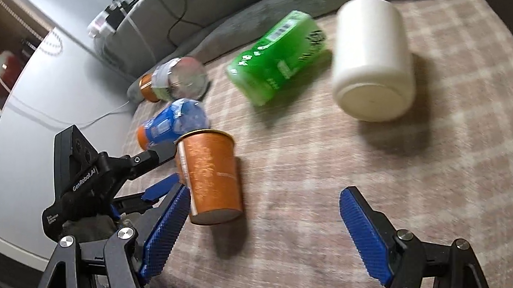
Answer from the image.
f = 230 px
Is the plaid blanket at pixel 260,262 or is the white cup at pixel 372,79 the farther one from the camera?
The plaid blanket.
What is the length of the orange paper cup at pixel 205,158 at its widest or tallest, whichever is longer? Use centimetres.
~9.7 cm.
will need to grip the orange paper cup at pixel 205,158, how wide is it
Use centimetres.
~5.7 cm.
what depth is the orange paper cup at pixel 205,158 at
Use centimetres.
~21.2 cm.
